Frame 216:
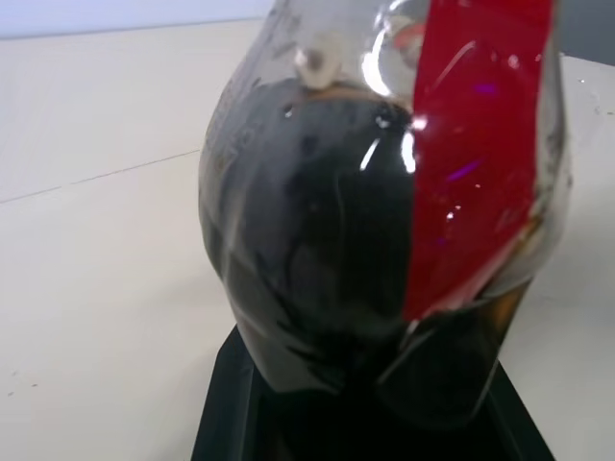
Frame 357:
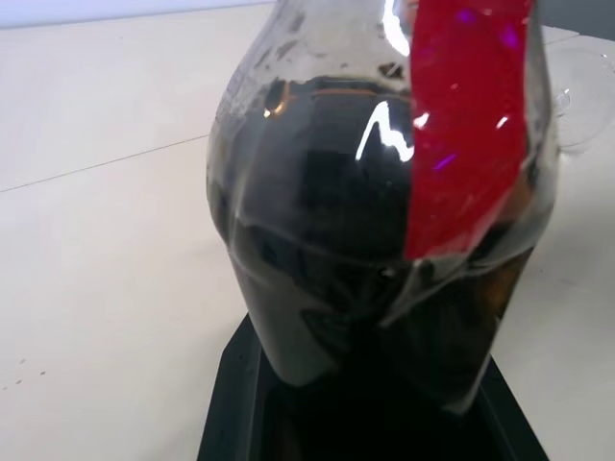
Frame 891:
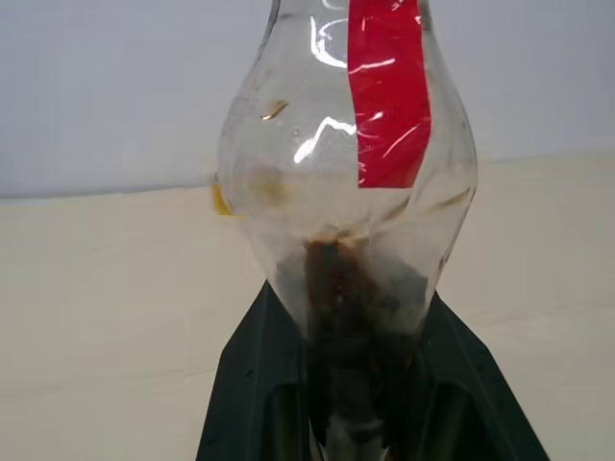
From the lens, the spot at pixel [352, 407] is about 66 millimetres away.
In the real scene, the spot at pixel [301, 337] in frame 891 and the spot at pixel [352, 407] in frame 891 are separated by 15 millimetres, point to point.
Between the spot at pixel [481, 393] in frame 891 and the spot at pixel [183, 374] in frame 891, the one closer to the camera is the spot at pixel [481, 393] in frame 891.
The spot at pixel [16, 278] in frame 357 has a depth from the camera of 172 millimetres.
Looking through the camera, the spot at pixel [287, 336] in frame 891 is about 66 millimetres away.
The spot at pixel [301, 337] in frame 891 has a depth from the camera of 66 millimetres.
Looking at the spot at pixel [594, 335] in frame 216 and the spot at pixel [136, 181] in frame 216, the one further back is the spot at pixel [136, 181] in frame 216.
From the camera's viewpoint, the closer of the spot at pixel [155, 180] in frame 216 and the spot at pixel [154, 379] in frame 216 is the spot at pixel [154, 379] in frame 216.
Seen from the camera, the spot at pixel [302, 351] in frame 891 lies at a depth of 65 millimetres.
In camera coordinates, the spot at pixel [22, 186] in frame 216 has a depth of 235 millimetres.
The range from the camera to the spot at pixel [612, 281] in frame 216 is 206 millimetres.
